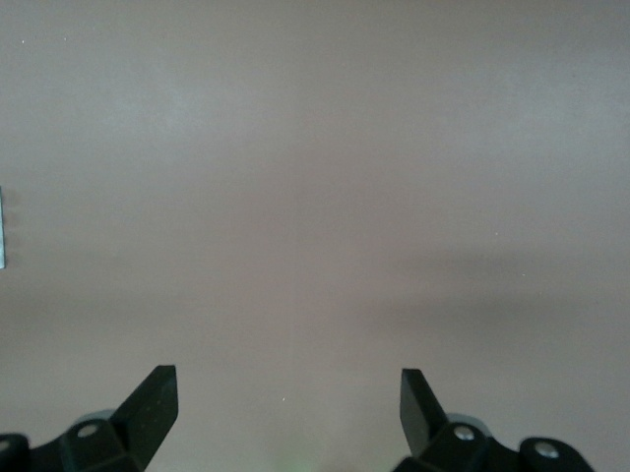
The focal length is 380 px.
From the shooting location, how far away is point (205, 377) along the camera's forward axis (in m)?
0.619

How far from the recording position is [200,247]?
22.75 inches

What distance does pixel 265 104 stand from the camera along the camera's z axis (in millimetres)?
537

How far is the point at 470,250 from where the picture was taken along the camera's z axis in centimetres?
57.4

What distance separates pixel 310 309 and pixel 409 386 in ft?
1.535

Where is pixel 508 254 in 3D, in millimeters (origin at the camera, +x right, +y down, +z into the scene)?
(289, 25, 574)

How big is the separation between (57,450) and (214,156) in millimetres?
489

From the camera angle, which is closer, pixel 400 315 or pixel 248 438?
pixel 400 315

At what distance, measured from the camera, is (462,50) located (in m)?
0.521

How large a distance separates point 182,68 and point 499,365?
65.8 cm

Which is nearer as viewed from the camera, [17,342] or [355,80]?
[355,80]

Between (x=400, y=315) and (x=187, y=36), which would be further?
(x=400, y=315)

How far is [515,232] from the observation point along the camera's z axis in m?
0.568

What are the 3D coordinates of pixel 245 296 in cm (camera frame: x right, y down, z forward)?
(-11.2, 9.2, 59.2)

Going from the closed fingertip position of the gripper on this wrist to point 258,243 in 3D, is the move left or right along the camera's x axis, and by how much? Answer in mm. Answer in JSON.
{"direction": "left", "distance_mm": 78}

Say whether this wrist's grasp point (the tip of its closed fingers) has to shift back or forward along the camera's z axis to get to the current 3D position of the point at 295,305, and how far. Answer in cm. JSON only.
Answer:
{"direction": "forward", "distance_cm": 43.0}

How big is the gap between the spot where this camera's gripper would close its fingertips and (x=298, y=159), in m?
0.424

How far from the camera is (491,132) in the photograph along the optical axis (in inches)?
21.30

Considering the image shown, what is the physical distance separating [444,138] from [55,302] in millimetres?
647

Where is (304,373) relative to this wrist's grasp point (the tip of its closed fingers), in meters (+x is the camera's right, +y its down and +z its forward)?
(-0.010, 0.160, 0.451)

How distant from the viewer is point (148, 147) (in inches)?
21.67

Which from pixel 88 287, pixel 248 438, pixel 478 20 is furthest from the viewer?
pixel 248 438

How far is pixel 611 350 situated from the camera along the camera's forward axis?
60.0cm

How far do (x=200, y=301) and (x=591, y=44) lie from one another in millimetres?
670

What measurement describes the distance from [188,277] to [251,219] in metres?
0.136

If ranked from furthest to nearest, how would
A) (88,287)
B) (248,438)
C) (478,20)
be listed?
(248,438) > (88,287) > (478,20)

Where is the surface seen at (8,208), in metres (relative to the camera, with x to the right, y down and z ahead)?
(-0.467, -0.043, 0.570)
